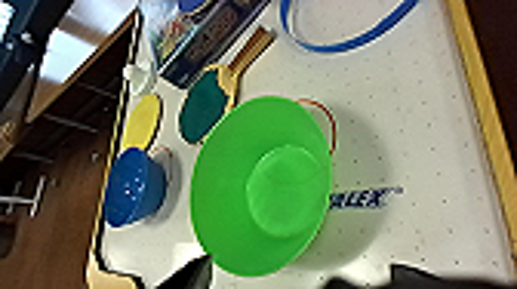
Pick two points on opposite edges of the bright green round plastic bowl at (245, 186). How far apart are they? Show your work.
Physical size ≈ 18.6 cm
Opposite edges: (192, 186), (330, 186)
Apparent size = 330 − 192 = 138 px
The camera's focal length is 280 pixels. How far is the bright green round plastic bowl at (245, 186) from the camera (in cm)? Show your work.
Depth = focal length × physical size ÷ apparent size = 280 × 18.6 ÷ 138 = 37.7 cm
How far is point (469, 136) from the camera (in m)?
0.25
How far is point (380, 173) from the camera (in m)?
0.30
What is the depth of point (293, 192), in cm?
35.9
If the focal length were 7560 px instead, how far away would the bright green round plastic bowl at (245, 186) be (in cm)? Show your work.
Depth = focal length × physical size ÷ apparent size = 7560 × 18.6 ÷ 138 = 1019.0 cm
